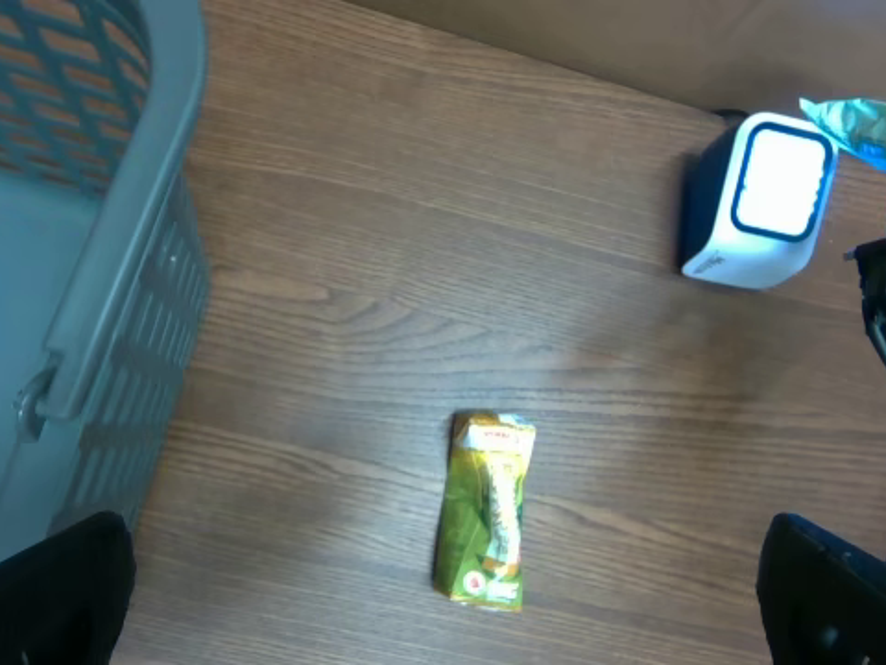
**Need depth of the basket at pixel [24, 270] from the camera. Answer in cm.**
Roughly 42.7 centimetres.

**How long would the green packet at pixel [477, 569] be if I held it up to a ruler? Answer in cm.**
Roughly 13.1 centimetres.

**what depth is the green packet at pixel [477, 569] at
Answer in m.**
Roughly 0.414 metres.

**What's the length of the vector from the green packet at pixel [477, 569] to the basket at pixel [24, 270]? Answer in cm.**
Roughly 38.6 centimetres.

